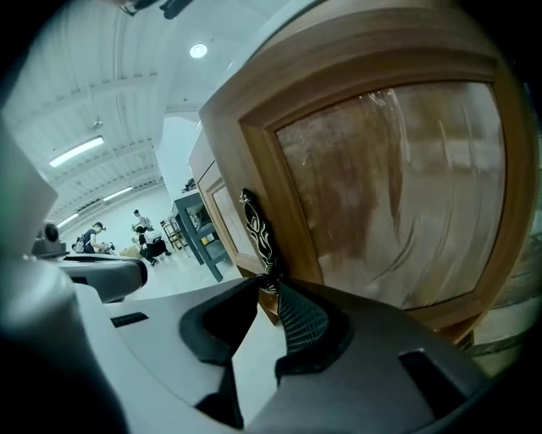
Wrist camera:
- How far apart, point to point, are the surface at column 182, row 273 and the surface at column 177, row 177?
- Approximately 7.4 ft.
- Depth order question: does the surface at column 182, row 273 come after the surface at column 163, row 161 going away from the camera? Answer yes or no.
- No.
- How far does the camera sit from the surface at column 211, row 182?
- Approximately 0.9 ft.
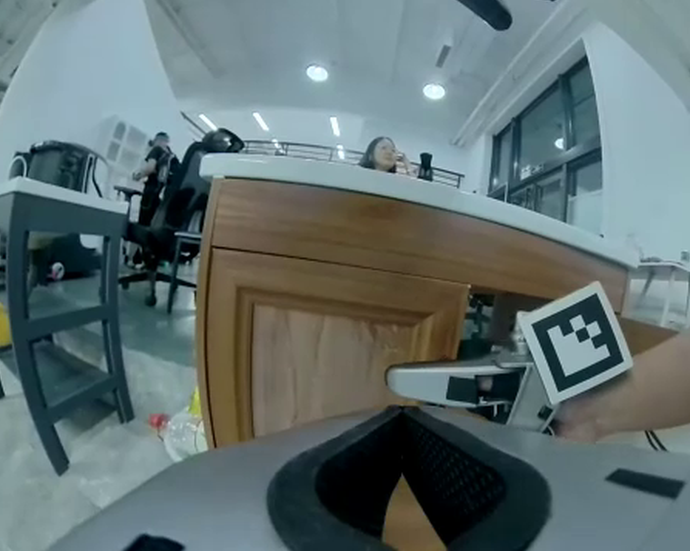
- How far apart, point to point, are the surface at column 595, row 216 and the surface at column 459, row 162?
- Approximately 14.4 ft.
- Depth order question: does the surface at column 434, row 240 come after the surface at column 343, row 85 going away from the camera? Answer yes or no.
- No.
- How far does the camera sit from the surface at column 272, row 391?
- Approximately 0.8 ft.
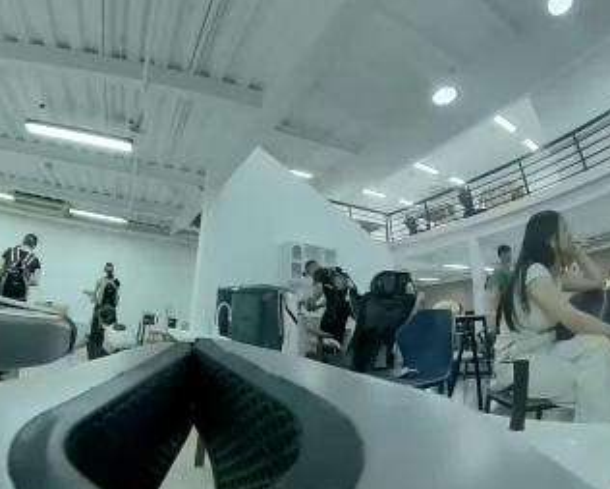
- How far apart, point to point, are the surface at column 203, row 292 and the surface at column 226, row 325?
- Approximately 1.6 ft.
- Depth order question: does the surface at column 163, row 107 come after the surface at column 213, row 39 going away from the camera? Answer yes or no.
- Yes.
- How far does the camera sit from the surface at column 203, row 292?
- Approximately 10.7 ft.
